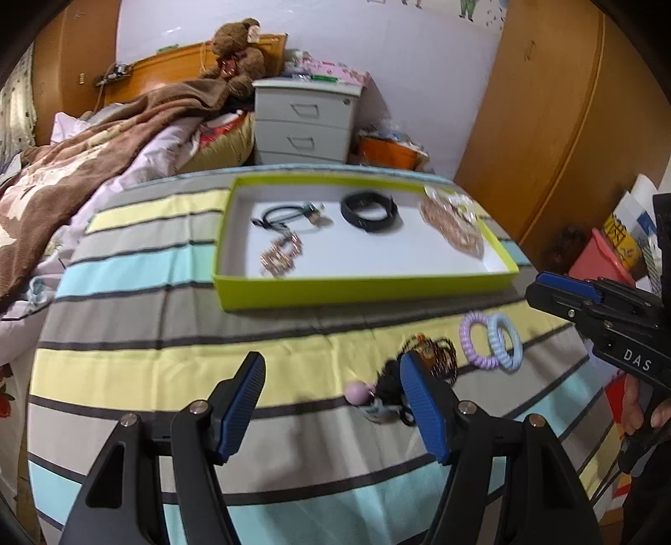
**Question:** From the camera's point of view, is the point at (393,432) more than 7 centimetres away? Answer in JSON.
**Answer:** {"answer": true}

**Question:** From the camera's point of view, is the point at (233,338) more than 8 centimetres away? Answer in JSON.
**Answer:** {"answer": true}

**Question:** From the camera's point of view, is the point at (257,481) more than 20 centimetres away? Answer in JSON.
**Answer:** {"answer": false}

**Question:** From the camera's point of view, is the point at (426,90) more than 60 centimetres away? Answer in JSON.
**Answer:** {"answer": true}

